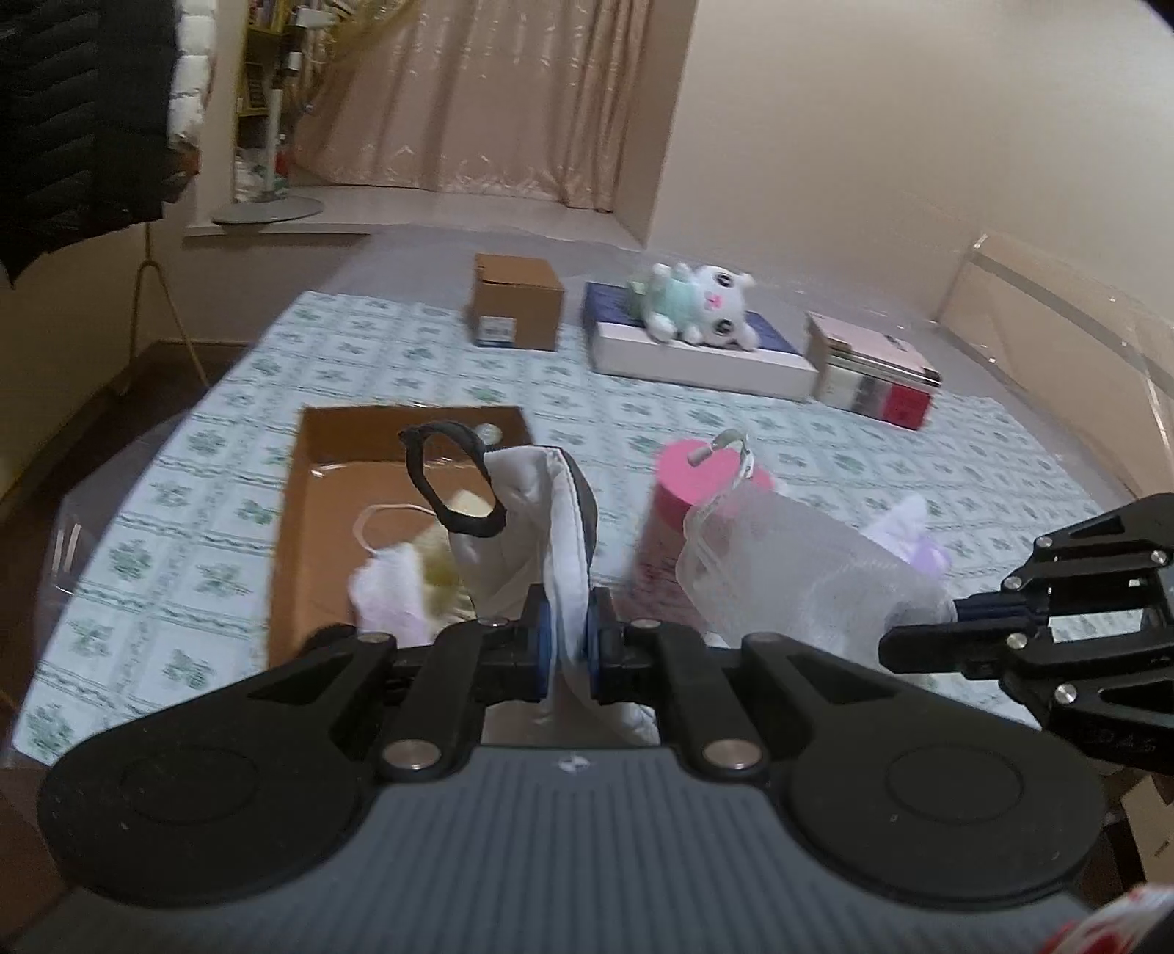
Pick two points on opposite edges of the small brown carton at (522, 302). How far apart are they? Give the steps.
Actual size ≈ 13.6 cm
Endpoints: (470, 298), (562, 306)
Size in the image = √((562 - 470)² + (306 - 298)²) = 92 px
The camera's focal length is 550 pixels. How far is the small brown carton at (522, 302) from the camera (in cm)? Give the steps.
Distance from the camera = focal length × actual size / size in the image = 550 × 13.6 / 92 = 81.3 cm
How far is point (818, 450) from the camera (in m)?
0.72
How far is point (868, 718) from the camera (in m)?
0.06
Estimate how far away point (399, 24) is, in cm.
129.1
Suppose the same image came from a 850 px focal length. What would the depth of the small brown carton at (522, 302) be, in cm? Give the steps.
Distance from the camera = focal length × actual size / size in the image = 850 × 13.6 / 92 = 125.7 cm
